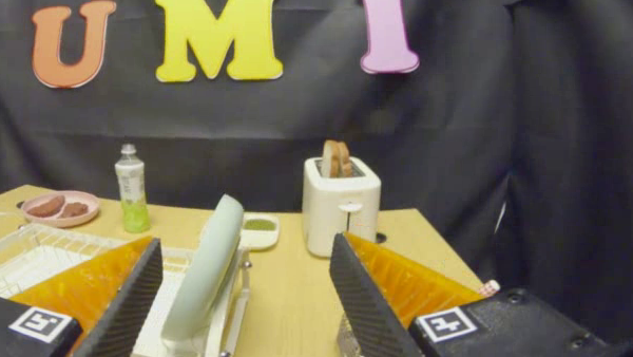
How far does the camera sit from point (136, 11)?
about 71.7 cm
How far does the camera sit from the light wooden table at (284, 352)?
about 36.3 cm
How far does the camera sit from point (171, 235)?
about 66.1 cm
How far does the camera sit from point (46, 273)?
about 40.8 cm
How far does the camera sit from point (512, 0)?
about 73.1 cm
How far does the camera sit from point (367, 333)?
about 10.2 cm
